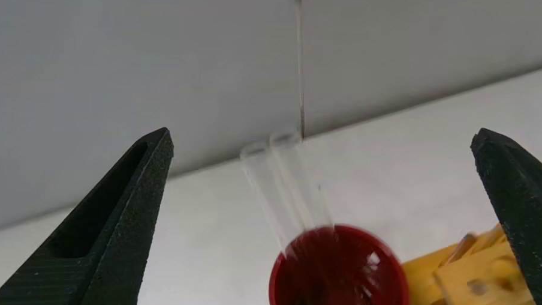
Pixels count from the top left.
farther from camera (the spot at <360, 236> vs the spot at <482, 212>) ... the spot at <482, 212>
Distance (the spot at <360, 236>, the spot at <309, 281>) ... 6 centimeters
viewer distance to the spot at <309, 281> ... 28 centimeters
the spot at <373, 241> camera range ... 24 centimeters
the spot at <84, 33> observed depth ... 26 centimeters
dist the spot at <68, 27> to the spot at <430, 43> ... 30 centimeters
